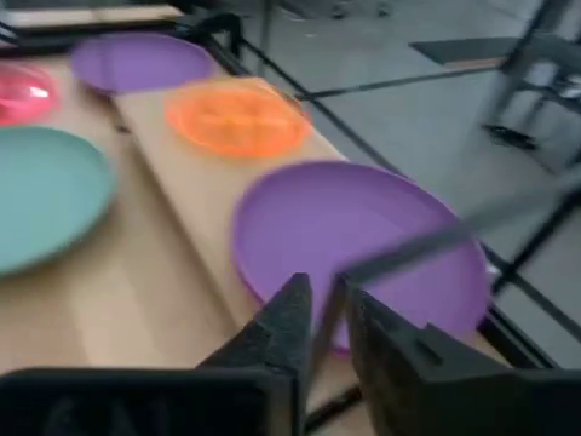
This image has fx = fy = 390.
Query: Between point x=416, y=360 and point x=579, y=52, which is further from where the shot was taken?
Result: Point x=579, y=52.
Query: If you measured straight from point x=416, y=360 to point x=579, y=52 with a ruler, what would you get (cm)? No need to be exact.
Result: 270 cm.
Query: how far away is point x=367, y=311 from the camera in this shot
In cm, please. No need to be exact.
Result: 8 cm.
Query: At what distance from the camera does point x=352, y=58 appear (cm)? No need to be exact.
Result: 287 cm.
